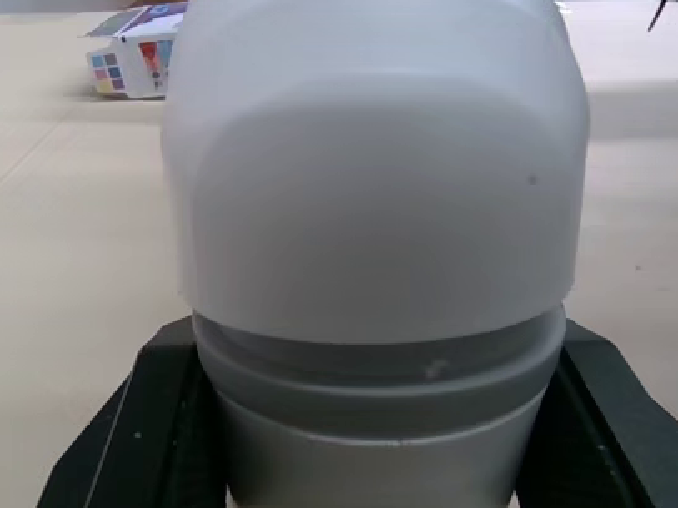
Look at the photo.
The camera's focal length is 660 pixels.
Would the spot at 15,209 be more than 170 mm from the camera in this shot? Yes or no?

yes

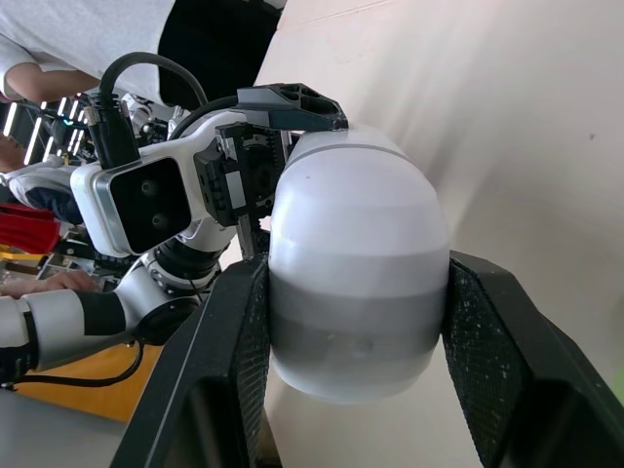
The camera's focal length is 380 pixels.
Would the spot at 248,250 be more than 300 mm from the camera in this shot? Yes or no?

no

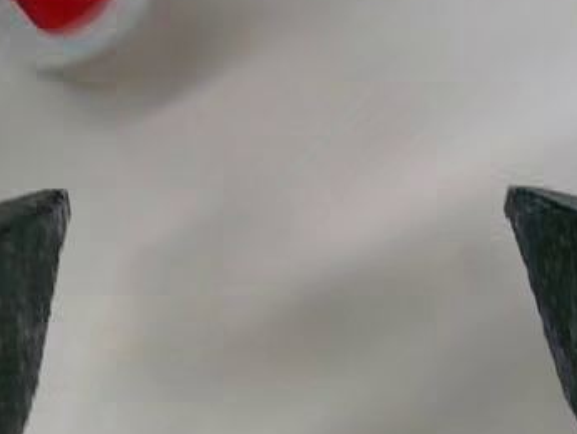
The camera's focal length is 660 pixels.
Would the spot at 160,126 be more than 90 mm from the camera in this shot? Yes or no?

yes

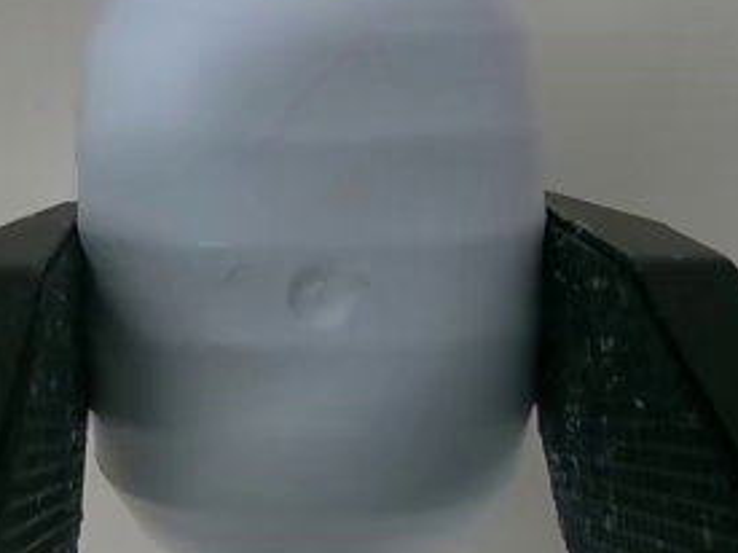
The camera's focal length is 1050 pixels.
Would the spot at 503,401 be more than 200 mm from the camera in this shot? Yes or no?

no

